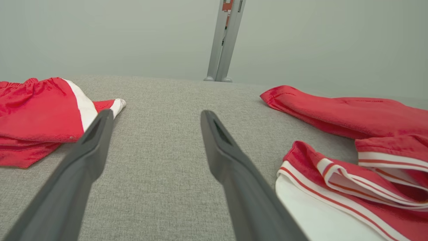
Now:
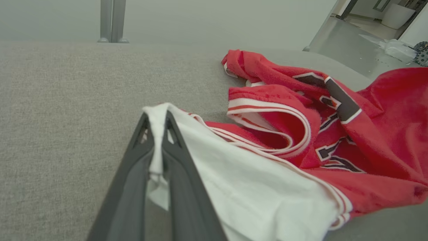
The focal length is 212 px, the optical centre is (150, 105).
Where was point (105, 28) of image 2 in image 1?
[212, 69]
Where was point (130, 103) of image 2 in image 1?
[257, 134]
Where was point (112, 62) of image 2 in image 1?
[234, 99]
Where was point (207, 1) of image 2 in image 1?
[319, 45]
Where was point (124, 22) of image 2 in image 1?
[230, 63]
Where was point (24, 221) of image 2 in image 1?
[193, 202]
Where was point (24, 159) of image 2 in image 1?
[185, 161]
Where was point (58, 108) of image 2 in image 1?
[201, 130]
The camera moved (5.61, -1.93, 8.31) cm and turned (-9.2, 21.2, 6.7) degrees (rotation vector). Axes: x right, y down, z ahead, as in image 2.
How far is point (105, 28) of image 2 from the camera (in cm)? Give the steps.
Match in image 1: (212, 69)
Lens distortion: small
Corrected for the turn = (212, 69) rotated by (9.2, -21.2, -6.7) degrees = (126, 32)
Parallax in x = 126 - 105 = 21 px
Pixels from centre = 126 - 150 = -24 px
Depth = (focal length * move right - pixels from centre * move ahead) / parallax = (212 * 5.61 - (-24) * 8.31) / 21 = (1189.32 - (-199.44)) / 21 = 1388.76 / 21 = 66.1 cm
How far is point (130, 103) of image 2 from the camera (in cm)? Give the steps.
Match in image 1: (257, 134)
Lens distortion: small
Corrected for the turn = (257, 134) rotated by (9.2, -21.2, -6.7) degrees = (171, 91)
Parallax in x = 171 - 130 = 41 px
Pixels from centre = 171 - 150 = 21 px
Depth = (focal length * move right - pixels from centre * move ahead) / parallax = (212 * 5.61 - 21 * 8.31) / 41 = (1189.32 - 174.51) / 41 = 1014.81 / 41 = 24.8 cm
